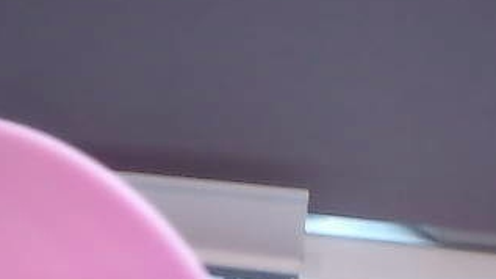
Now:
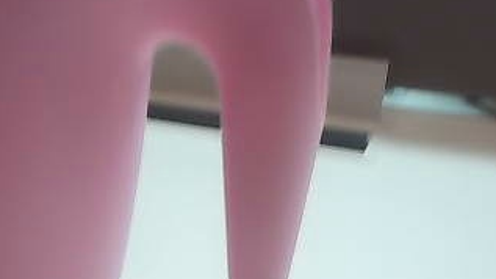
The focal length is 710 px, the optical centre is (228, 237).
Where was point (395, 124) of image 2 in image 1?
[321, 257]
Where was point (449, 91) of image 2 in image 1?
[383, 220]
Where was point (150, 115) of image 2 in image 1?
hidden
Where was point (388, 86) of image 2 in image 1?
[310, 214]
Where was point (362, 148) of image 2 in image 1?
out of view
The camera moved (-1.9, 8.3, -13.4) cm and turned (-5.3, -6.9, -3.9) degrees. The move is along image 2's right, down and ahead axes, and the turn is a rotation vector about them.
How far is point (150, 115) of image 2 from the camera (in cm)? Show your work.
Match in image 1: hidden, so can't triangulate
Estimated depth ~ 68.4 cm
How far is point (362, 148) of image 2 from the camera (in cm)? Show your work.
Match in image 1: out of view, so can't triangulate
Estimated depth ~ 62.1 cm
